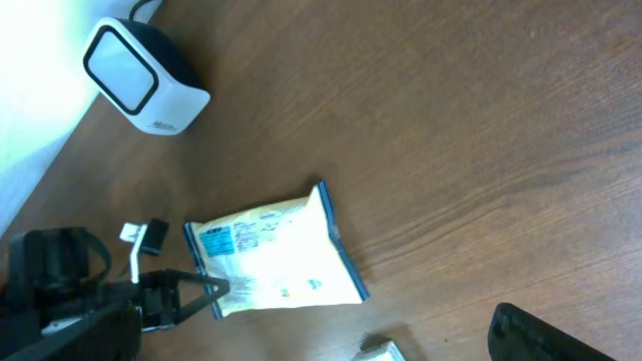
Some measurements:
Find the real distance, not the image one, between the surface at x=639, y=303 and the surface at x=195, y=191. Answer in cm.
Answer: 48
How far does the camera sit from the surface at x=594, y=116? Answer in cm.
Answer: 29
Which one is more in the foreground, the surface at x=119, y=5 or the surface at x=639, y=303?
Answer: surface at x=639, y=303
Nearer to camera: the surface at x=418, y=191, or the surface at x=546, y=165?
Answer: surface at x=546, y=165
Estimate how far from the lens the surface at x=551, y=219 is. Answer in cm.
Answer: 31
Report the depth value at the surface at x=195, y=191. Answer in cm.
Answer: 50
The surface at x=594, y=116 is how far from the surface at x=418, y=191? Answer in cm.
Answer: 15
